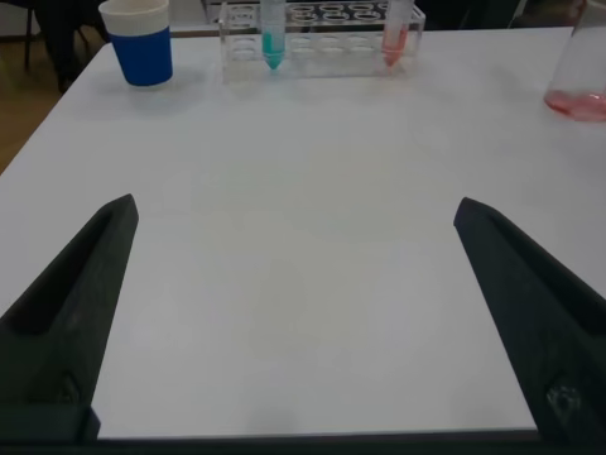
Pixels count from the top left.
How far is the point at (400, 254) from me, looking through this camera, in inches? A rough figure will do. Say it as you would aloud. Twelve inches
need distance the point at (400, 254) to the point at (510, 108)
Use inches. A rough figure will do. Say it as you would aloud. Eleven inches
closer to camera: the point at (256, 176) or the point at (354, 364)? The point at (354, 364)
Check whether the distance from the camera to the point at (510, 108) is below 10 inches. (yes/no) No
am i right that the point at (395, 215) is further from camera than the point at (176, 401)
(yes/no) Yes
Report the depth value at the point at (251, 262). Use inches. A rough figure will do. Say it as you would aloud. Eleven inches
